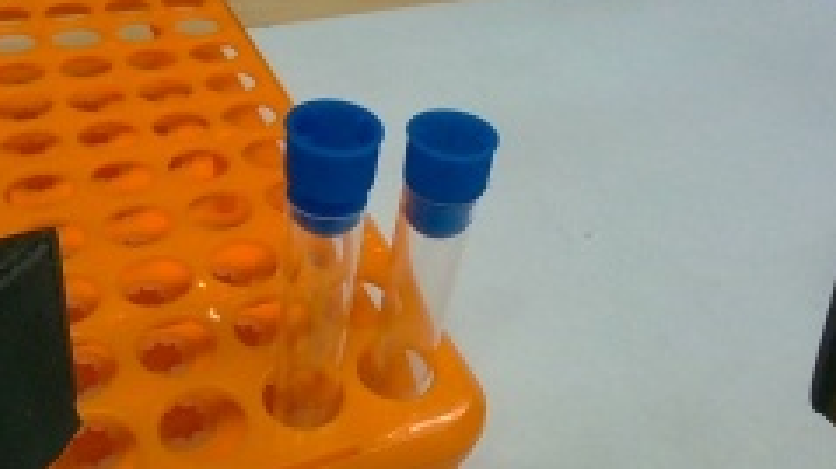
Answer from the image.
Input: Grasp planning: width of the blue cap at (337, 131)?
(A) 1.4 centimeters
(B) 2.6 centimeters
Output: A
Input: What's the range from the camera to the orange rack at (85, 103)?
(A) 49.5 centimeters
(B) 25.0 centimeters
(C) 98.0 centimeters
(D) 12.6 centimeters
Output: B
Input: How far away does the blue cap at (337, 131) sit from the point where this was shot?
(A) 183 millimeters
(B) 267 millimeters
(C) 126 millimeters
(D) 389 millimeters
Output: C
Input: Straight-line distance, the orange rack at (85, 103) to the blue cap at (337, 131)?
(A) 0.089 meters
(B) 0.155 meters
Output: B
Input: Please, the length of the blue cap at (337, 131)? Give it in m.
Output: 0.022 meters
